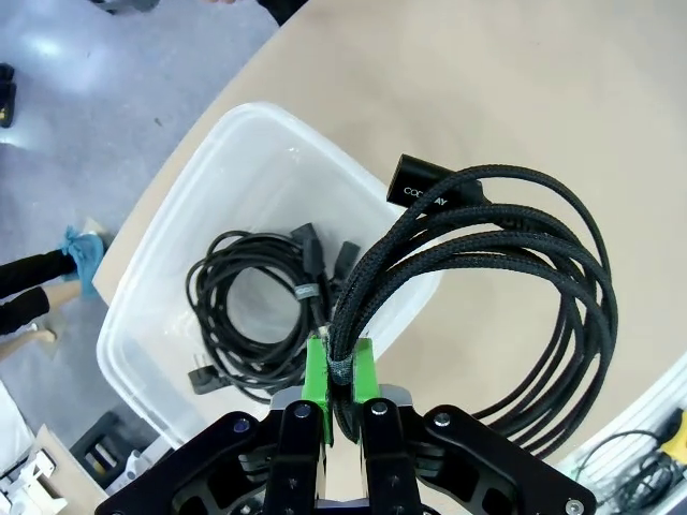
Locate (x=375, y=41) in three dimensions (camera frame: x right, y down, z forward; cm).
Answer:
(3.4, -22.7, 34.9)

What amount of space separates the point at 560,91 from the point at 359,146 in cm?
21.8

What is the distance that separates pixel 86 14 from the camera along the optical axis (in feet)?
4.368

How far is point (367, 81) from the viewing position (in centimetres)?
35.9

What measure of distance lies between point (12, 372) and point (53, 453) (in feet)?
5.773

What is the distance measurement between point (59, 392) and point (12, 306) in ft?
3.578

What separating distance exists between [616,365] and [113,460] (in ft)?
7.664

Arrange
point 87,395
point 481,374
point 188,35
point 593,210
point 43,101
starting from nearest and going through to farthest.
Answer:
point 593,210
point 481,374
point 188,35
point 43,101
point 87,395

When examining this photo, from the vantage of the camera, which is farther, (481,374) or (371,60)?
(481,374)

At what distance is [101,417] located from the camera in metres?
1.671

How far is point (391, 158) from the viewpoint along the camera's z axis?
370mm

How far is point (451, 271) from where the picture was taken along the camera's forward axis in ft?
1.246

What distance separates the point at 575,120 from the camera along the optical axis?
1.065 feet

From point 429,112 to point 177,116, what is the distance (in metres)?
1.304

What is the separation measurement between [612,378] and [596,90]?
0.322m

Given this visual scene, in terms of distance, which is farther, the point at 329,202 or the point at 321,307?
the point at 329,202

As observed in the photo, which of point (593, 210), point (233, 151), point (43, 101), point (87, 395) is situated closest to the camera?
point (233, 151)

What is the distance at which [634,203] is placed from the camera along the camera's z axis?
32.5 cm

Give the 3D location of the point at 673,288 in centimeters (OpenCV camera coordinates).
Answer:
(38.2, 2.6, 32.9)

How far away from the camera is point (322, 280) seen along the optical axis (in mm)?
349

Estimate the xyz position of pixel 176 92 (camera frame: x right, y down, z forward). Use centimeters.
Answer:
(-64.7, -67.8, 133.2)

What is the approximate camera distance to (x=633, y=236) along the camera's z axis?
0.332 m

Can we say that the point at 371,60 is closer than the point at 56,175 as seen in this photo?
Yes
